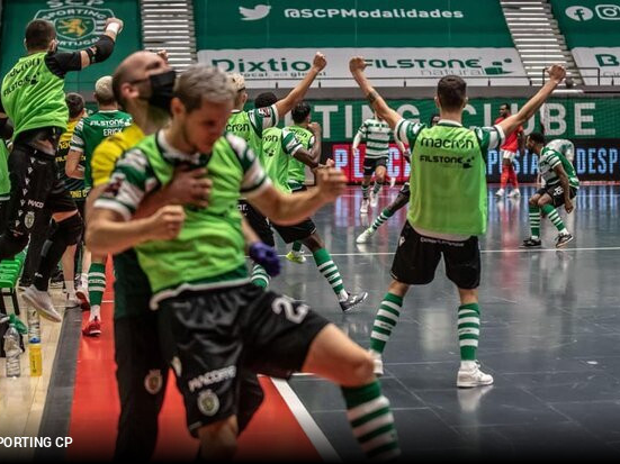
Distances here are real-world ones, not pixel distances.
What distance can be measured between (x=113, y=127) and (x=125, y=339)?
15.5ft

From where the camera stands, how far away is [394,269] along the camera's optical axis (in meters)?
8.10

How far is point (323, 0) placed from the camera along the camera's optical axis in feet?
112

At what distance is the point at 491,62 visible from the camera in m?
33.9

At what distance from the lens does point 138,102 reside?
502 centimetres

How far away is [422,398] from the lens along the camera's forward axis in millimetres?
7624

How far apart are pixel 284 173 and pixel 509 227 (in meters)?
8.63

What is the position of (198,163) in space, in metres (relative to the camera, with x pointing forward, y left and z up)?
(4.64, 0.45, 0.28)

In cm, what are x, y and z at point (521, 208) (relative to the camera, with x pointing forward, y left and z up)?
(2358, -436, 49)

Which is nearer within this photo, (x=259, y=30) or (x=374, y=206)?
(x=374, y=206)

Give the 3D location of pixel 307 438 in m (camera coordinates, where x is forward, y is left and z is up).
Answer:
(6.60, 0.01, -1.20)

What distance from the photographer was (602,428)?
6.81 m

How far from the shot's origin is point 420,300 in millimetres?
11755

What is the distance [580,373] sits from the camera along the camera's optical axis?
8.32 meters

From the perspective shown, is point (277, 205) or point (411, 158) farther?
point (411, 158)

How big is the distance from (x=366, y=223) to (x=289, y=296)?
325 inches

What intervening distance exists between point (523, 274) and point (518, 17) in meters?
23.0

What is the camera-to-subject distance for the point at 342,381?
4.69 meters

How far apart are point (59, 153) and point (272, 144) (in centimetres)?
237

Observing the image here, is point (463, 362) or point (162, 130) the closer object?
point (162, 130)

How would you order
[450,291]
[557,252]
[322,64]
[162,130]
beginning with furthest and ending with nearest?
[557,252], [450,291], [322,64], [162,130]

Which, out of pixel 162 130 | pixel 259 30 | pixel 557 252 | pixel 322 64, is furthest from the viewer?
pixel 259 30

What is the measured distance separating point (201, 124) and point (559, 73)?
4015 millimetres
